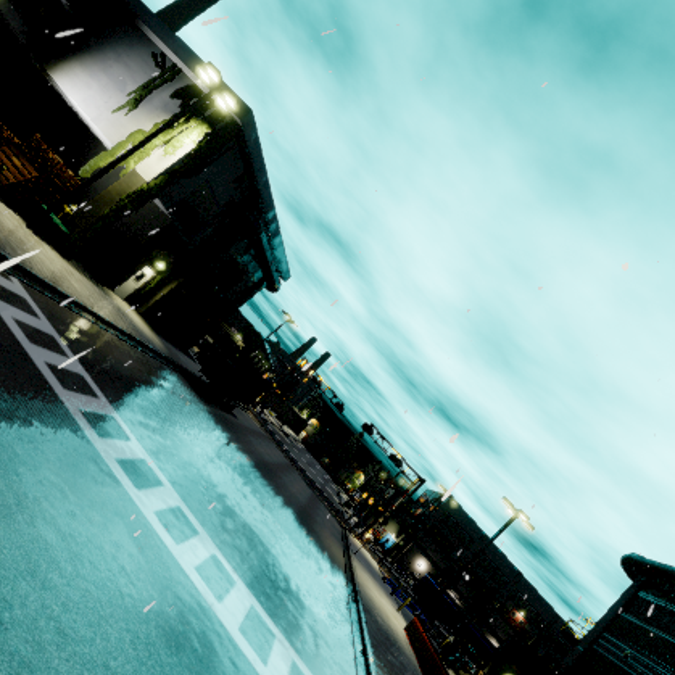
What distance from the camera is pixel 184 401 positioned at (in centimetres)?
2422

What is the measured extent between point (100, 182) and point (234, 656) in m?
25.5

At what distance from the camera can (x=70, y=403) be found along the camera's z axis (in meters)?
11.0

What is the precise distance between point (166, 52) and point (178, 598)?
24.6 metres

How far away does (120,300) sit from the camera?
28396 millimetres

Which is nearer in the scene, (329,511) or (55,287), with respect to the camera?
(55,287)

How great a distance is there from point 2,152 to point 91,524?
19.0m

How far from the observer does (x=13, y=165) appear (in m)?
19.7

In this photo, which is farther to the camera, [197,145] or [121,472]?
[197,145]

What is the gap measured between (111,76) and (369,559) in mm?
42980

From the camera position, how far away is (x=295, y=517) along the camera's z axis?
1117 inches

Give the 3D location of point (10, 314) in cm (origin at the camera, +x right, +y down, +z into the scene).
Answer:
(-764, -55, 1166)

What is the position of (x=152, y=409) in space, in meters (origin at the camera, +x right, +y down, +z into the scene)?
(-6.28, 2.38, 17.26)

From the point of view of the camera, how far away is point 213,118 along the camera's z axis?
23.0 meters

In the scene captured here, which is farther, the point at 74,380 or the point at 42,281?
the point at 42,281

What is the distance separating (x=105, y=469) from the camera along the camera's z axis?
1010cm

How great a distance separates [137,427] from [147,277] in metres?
17.6

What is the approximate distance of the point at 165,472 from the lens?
13.4 meters

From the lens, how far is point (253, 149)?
25.1 metres

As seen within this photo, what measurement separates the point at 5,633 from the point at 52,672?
0.63 meters

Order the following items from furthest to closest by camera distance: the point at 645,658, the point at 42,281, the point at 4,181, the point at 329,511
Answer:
the point at 329,511 > the point at 645,658 > the point at 4,181 > the point at 42,281

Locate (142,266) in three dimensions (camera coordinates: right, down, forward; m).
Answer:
(-11.03, -4.06, 28.34)

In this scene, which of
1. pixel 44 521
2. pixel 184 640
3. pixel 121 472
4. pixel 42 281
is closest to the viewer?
pixel 44 521
